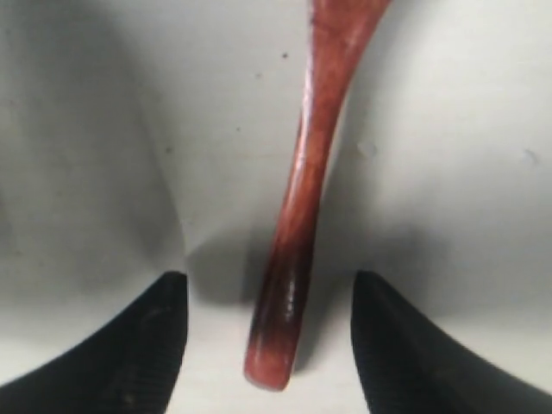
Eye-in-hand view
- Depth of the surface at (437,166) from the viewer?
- Close to 4.1 in.
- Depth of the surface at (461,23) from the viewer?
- Close to 3.5 in.
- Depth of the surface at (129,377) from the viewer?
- Close to 2.8 in.
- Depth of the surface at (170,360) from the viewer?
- Close to 3.9 in.
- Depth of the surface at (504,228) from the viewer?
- Close to 4.3 in.
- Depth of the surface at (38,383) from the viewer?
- Close to 2.6 in.
